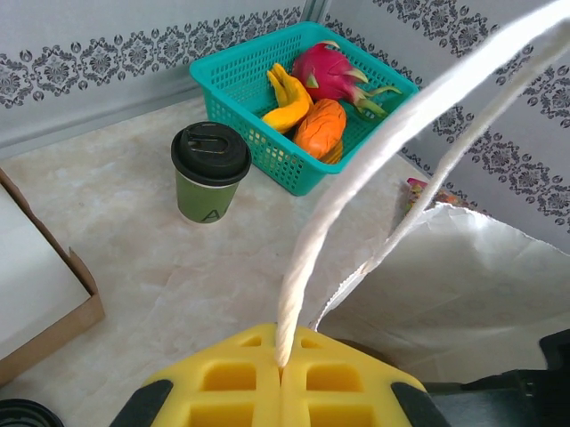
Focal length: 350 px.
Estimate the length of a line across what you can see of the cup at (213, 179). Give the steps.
Real size ≈ 12.2 cm
Endpoints: (206, 122), (219, 219)
Size in the image = √((219 − 206)² + (219 − 122)²) = 98 px
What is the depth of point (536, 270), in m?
0.200
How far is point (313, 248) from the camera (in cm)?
6.2
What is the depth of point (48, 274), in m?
0.344
